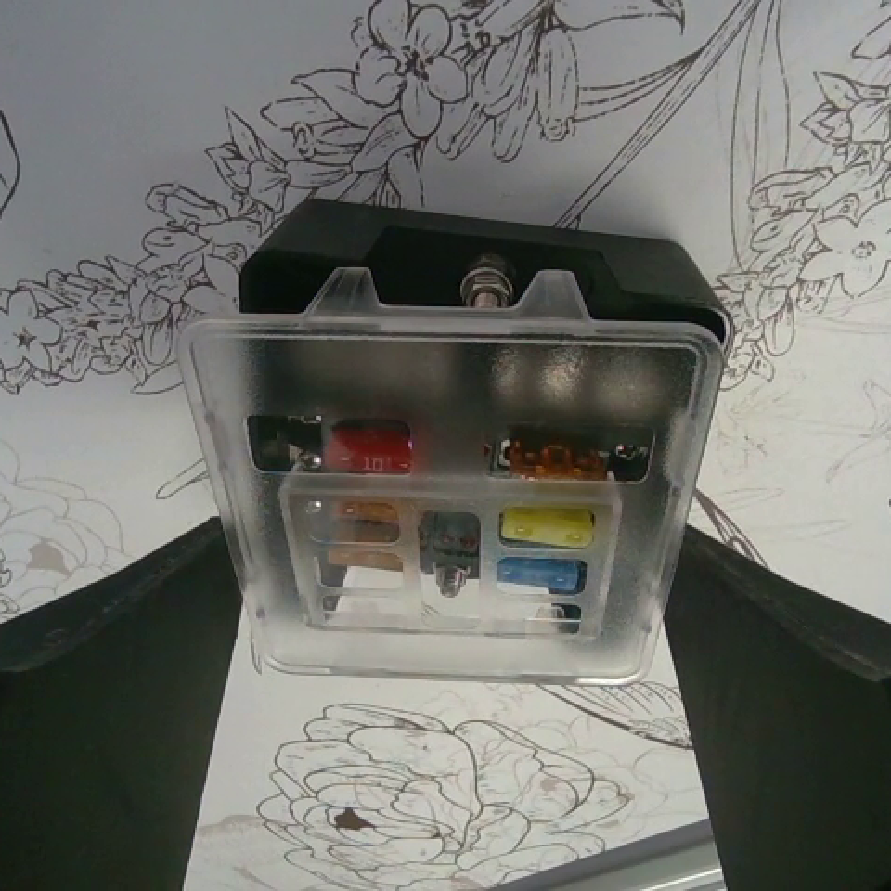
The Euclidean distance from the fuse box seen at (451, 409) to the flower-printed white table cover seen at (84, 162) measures 9.6 cm.
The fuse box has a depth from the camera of 11.4 cm.
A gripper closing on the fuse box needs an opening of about 8.2 cm.
